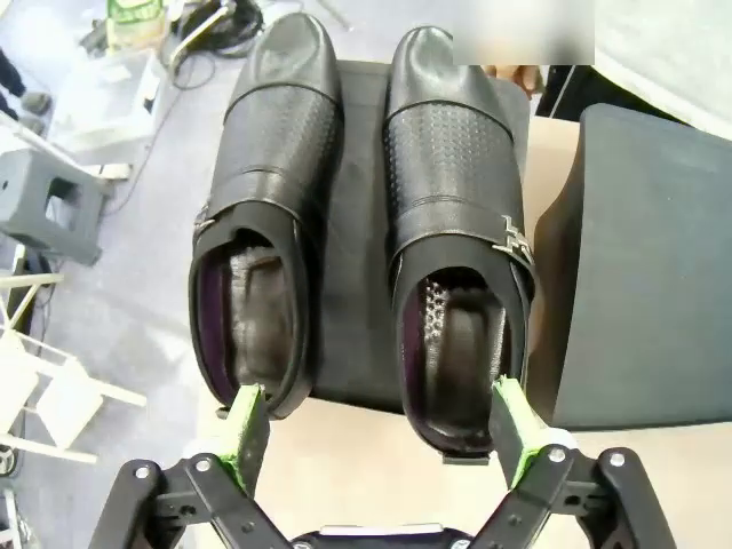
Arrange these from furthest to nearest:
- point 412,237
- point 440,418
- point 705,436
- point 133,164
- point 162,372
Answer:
point 133,164 > point 162,372 > point 705,436 > point 440,418 > point 412,237

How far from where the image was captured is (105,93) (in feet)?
4.412

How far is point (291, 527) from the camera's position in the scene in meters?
0.340

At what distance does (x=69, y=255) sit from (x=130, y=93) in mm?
668

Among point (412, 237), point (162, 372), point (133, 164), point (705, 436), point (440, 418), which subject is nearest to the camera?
point (412, 237)

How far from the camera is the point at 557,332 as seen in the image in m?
0.297

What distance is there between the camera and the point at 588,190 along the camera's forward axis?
265mm

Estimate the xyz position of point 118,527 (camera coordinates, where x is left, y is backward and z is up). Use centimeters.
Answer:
(5.4, -6.7, -5.5)

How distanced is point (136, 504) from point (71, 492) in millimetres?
1840

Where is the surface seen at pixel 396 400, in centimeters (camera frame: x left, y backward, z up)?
(-2.3, -29.3, -9.0)

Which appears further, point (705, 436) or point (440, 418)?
point (705, 436)

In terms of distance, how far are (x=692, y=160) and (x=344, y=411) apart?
37.2 centimetres

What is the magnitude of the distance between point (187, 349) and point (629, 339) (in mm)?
1275

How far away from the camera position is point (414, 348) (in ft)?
0.768

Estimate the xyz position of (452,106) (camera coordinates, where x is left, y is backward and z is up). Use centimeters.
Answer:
(-5.2, -22.8, 10.1)

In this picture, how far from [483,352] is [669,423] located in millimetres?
206

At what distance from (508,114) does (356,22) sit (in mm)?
1481

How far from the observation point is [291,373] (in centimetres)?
21.2

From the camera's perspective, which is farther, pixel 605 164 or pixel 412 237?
pixel 605 164

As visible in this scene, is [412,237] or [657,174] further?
[657,174]

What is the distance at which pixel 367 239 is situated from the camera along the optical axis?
285mm

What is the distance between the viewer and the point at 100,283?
4.353 ft

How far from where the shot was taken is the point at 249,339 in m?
0.262
